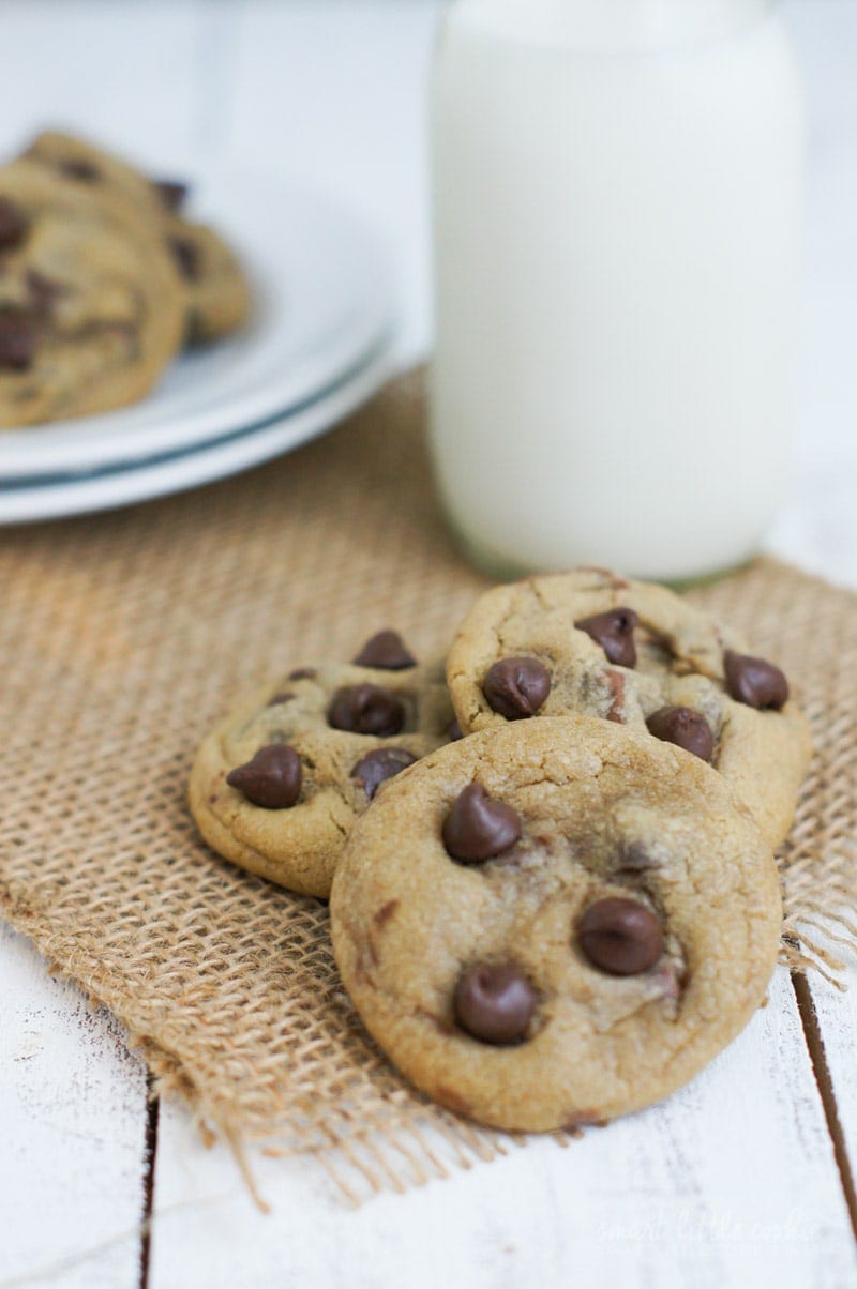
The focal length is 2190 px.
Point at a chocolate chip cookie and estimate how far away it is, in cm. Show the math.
Location: (555, 922)
Edge pixels: (334, 949), (776, 891)
Span in the image = √((776 − 334)² + (949 − 891)²) = 446 px
True span ≈ 6.3 cm
Depth = focal length × true span ÷ span in the image = 2190 × 6.3 ÷ 446 = 30.9 cm
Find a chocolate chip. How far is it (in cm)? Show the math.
Location: (619, 936)
Edge pixels: (581, 918), (660, 955)
Span in the image = √((660 − 581)² + (955 − 918)²) = 87 px
True span ≈ 1.2 cm
Depth = focal length × true span ÷ span in the image = 2190 × 1.2 ÷ 87 = 30.2 cm
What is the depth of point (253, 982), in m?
0.330
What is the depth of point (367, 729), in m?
0.362
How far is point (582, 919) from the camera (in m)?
0.308
